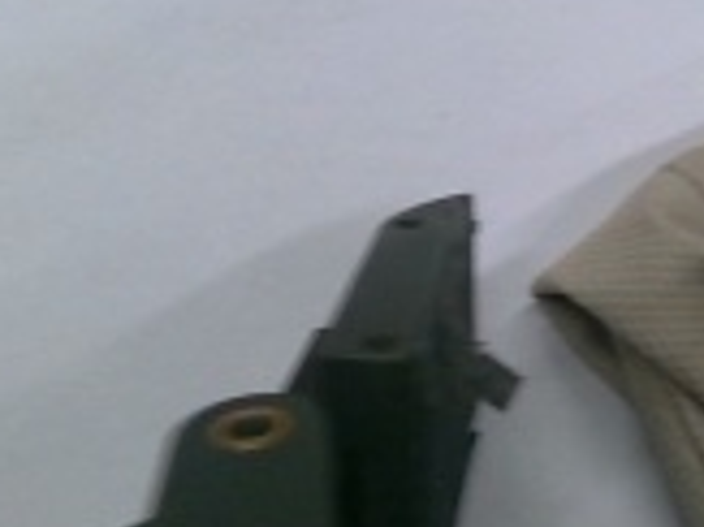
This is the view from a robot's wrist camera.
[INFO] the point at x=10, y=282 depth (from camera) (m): 0.115
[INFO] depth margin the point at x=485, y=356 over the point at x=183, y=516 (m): 0.035
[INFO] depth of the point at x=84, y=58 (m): 0.133
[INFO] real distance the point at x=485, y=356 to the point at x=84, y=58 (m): 0.071
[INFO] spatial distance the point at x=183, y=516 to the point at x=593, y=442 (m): 0.047
